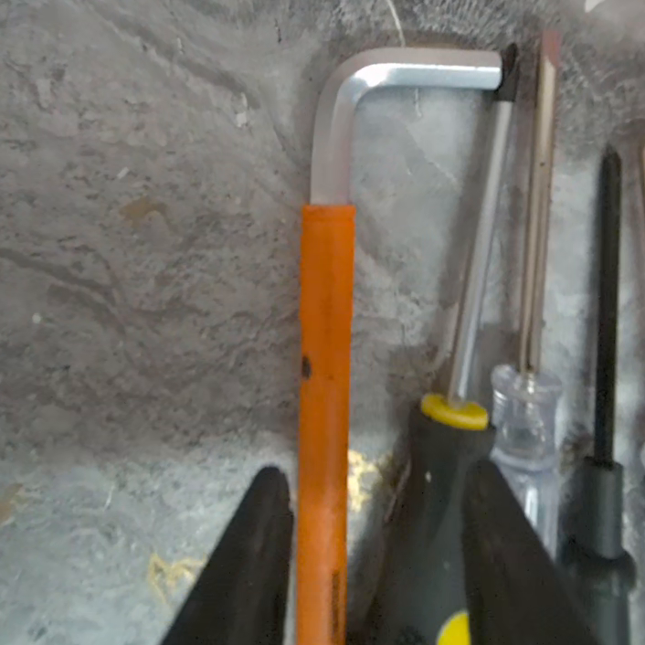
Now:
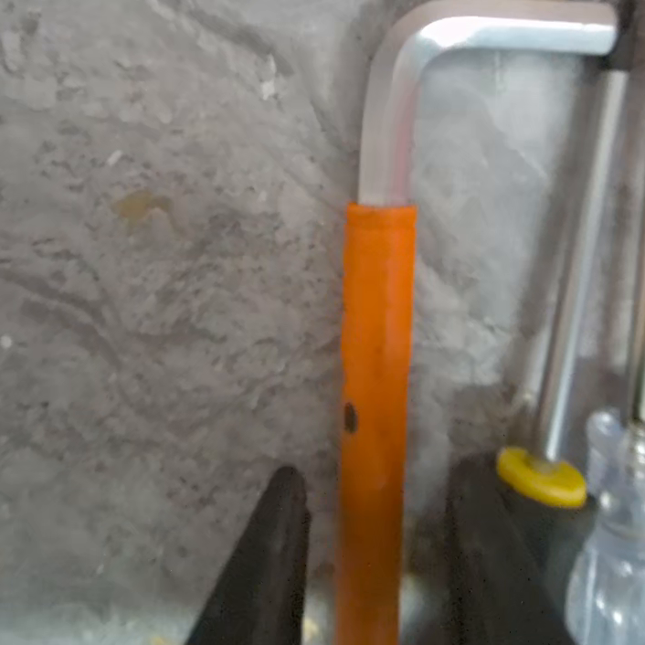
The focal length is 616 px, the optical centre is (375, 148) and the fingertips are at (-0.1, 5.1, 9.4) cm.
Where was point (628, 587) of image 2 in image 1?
[522, 494]
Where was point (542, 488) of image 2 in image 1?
[452, 416]
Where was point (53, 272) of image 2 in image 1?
[74, 263]
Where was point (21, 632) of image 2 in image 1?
[45, 554]
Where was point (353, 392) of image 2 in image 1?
[309, 348]
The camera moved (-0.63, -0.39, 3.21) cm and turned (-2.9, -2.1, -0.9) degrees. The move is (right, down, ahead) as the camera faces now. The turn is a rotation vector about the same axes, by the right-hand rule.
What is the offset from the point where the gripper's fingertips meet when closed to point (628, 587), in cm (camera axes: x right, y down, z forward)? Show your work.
In image 1: (522, 494)
Lens distortion: small
Without the rotation = (522, 494) rotated by (2.9, 2.1, 0.9) degrees = (537, 459)
Parallax in y = 459 - 587 = -128 px
Pixels from centre = 459 - 148 = 311 px
Depth = (focal length * move down - pixels from centre * move ahead) / parallax = (616 * (-0.39) - 311 * 3.21) / (-128) = (-240.24 - 998.31) / (-128) = -1238.55 / (-128) = 9.7 cm
Right of the camera ≈ 4.0 cm
Down from the camera ≈ 6.5 cm
From the fingertips = (right, down, depth) - fingertips = (4.0, 6.5, 9.7) - (-0.1, 5.1, 9.4) = (4.1, 1.4, 0.3) cm
Would the fingertips close on that exact spot? maybe
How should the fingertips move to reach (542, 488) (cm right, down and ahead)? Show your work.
In image 1: (452, 416)
Lens distortion: small
Without the rotation = (452, 416) rotated by (2.9, 2.1, 0.9) degrees = (469, 382)
Parallax in y = 382 - 488 = -106 px
Pixels from centre = 382 - 148 = 234 px
Depth = (focal length * move down - pixels from centre * move ahead) / parallax = (616 * (-0.39) - 234 * 3.21) / (-106) = (-240.24 - 751.14) / (-106) = -991.38 / (-106) = 9.4 cm
Right of the camera ≈ 2.5 cm
Down from the camera ≈ 4.8 cm
From the fingertips = (right, down, depth) - fingertips = (2.5, 4.8, 9.4) - (-0.1, 5.1, 9.4) = (2.6, -0.3, 0.0) cm
Would the fingertips close on that exact spot? maybe
